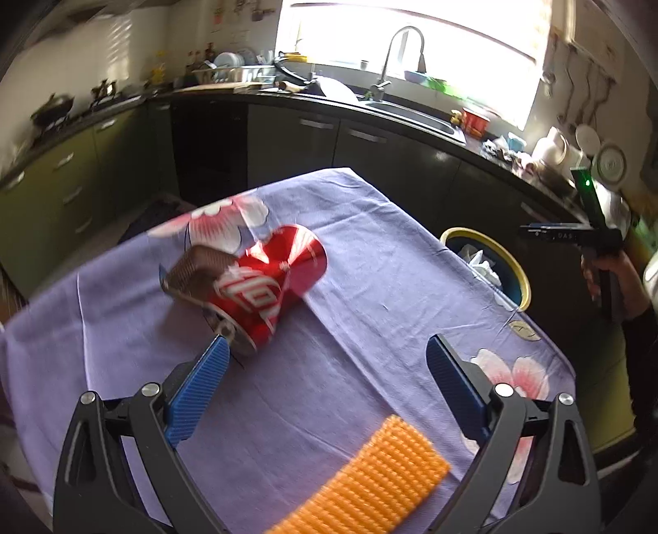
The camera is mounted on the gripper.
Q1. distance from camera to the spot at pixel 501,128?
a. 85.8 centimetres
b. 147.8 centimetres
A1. a

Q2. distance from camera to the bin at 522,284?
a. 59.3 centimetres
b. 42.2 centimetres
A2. b

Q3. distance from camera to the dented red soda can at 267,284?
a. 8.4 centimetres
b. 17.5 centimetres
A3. b

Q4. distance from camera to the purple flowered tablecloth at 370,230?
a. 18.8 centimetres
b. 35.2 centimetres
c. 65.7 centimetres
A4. b

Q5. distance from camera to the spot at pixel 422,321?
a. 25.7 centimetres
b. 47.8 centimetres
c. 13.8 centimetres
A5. a

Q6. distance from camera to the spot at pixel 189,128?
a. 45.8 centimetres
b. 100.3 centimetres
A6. b

